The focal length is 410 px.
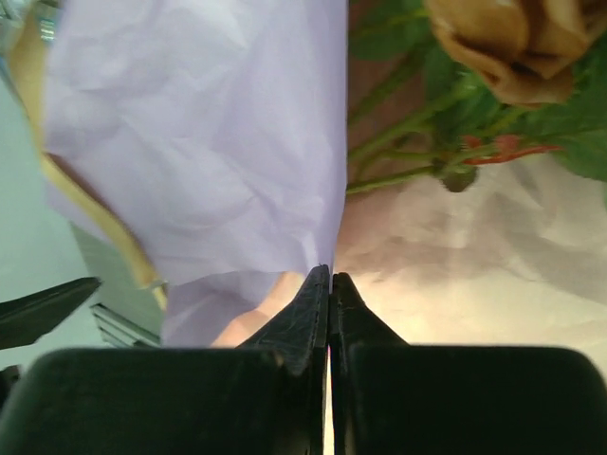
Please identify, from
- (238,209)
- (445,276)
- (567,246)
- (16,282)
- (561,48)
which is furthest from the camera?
(16,282)

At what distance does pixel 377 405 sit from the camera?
3.1 centimetres

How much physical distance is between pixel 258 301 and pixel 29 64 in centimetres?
20.2

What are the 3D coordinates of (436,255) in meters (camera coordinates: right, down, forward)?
(0.063, 0.013, 0.190)

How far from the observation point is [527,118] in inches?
4.20

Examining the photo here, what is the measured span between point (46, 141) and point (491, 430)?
30.7cm

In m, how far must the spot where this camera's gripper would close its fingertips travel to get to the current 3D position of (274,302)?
0.159

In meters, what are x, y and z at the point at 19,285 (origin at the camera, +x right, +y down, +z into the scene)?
(-0.478, 0.099, 0.730)

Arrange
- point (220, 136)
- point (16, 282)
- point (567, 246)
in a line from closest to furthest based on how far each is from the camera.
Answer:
1. point (567, 246)
2. point (220, 136)
3. point (16, 282)

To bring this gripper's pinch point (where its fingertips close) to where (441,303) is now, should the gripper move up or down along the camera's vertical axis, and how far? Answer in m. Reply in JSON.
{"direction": "down", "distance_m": 0.021}

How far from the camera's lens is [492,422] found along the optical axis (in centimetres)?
2.9

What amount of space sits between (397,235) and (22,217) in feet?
2.401

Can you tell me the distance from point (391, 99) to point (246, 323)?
21.4 centimetres

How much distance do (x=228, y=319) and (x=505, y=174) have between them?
0.240 m

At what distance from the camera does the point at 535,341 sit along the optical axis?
0.168 m

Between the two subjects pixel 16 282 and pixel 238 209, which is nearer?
pixel 238 209

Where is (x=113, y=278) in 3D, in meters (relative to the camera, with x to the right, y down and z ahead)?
(-0.282, 0.076, 0.637)

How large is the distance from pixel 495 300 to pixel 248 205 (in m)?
0.139

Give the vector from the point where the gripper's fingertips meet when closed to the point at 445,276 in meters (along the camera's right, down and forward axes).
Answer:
(0.058, 0.006, 0.042)

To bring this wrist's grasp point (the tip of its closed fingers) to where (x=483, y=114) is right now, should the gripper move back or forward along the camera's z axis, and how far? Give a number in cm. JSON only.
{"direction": "back", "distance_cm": 2.5}

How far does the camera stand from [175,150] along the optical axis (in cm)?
24.4

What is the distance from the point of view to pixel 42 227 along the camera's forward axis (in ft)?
2.439

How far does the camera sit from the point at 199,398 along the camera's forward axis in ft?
0.106

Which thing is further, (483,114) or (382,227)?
(382,227)

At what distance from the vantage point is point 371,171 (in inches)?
7.29

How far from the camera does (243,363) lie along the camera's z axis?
0.034 metres

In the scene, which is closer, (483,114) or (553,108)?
(553,108)
